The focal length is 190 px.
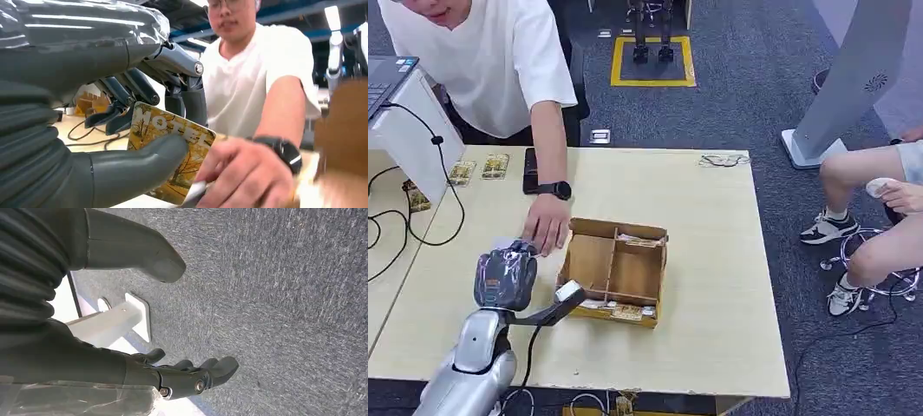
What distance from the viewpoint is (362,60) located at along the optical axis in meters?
1.504

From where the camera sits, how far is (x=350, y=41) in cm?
156.2
